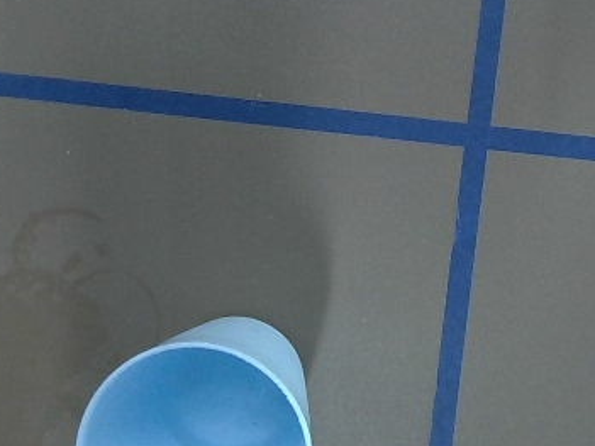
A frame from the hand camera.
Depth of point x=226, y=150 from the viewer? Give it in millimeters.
332 mm

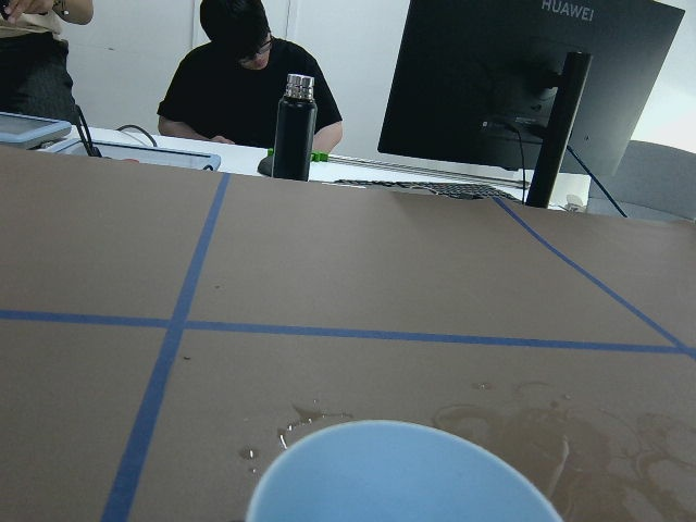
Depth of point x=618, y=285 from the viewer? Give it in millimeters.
524 mm

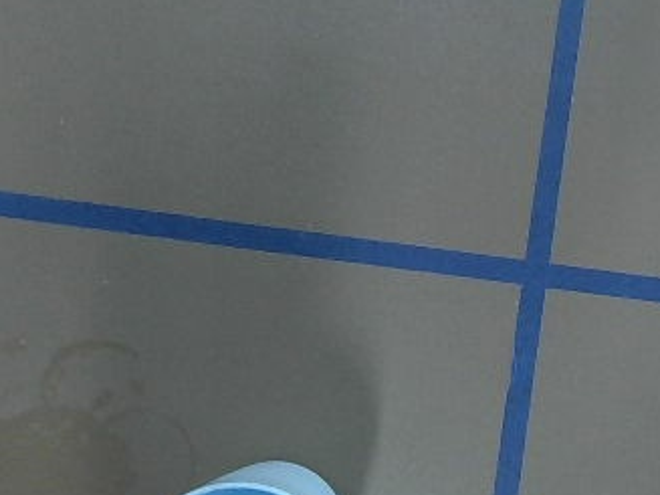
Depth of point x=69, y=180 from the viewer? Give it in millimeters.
387 mm

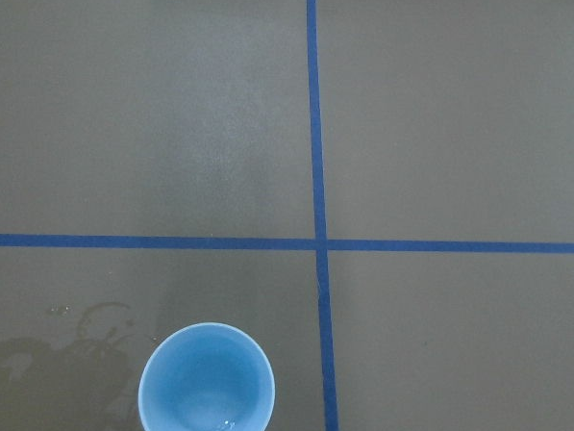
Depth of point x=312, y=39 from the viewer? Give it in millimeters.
455 mm

